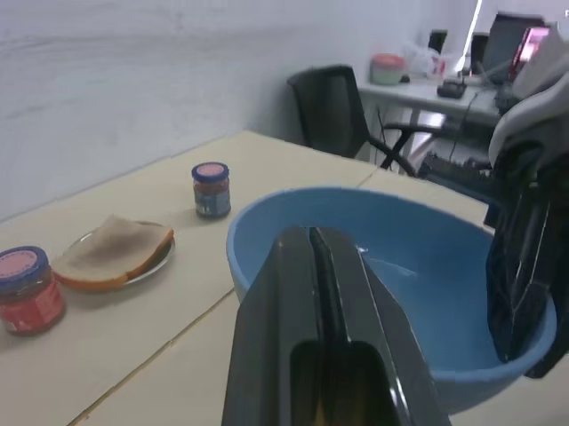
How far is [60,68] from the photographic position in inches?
20.39

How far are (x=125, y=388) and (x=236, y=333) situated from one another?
0.296 metres

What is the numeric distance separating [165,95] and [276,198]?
22.02 inches

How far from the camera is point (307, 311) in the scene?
2.38 inches

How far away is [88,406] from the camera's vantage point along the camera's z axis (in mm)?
282

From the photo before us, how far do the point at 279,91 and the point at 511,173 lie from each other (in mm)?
840

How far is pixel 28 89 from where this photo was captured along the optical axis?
49.3 centimetres

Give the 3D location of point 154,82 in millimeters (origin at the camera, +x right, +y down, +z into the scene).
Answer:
(-244, -250, 659)

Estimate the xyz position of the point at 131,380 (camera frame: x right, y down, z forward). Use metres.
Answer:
(-0.134, 0.147, 0.306)

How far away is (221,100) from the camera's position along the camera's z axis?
80.7cm

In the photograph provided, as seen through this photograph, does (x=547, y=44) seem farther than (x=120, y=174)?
No

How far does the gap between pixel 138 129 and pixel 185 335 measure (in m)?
0.453

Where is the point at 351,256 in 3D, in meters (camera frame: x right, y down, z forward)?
(0.014, 0.009, 0.074)

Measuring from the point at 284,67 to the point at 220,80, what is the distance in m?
0.222

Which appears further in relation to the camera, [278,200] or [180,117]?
[180,117]

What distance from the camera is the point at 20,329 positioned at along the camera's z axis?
0.333 m

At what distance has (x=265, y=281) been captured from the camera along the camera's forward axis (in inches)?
2.75

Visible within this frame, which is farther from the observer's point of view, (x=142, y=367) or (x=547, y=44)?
(x=142, y=367)

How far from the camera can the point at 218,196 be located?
0.507 m

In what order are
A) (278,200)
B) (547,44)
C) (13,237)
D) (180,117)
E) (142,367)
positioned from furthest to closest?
(180,117) > (13,237) > (142,367) > (278,200) > (547,44)

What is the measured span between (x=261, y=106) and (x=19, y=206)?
58.4 cm

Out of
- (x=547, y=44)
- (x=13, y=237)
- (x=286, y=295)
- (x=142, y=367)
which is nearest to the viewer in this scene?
(x=286, y=295)

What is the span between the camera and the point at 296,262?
0.234 feet
